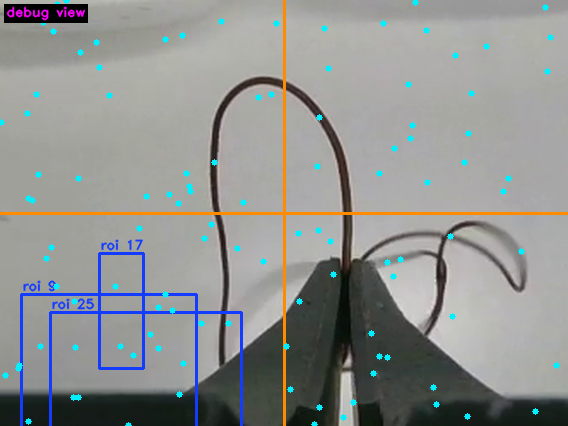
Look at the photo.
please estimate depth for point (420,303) 0.385m
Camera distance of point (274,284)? 0.375m
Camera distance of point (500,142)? 0.413m
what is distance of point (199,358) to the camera 0.362m
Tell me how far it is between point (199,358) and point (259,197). 0.094m
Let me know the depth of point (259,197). 0.384m
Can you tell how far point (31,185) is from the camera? 0.367m
